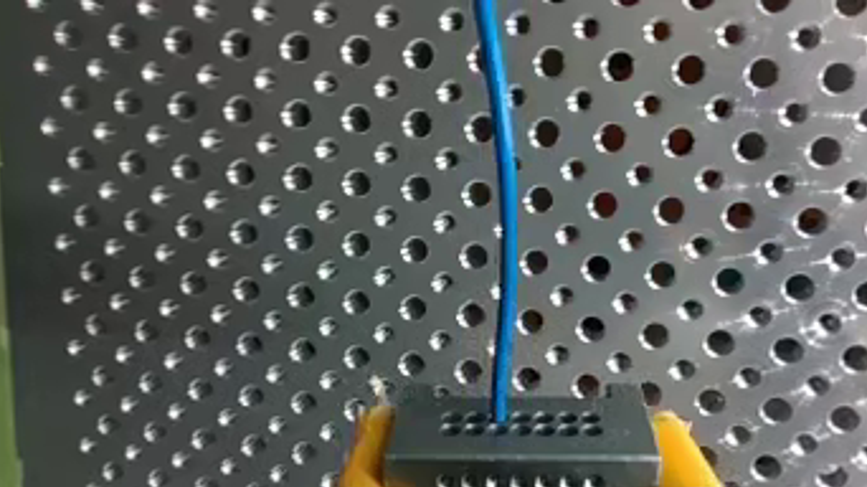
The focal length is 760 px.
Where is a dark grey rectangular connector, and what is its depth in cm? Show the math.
Pixel: (561, 462)
Edge pixels: (389, 450), (657, 450)
Apparent size = 657 - 389 = 268 px
Physical size ≈ 4.3 cm
Depth = focal length × physical size / apparent size = 760 × 4.3 / 268 = 12.2 cm
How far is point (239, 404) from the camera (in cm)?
28.1
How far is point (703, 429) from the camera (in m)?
0.250
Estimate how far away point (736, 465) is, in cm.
25.1
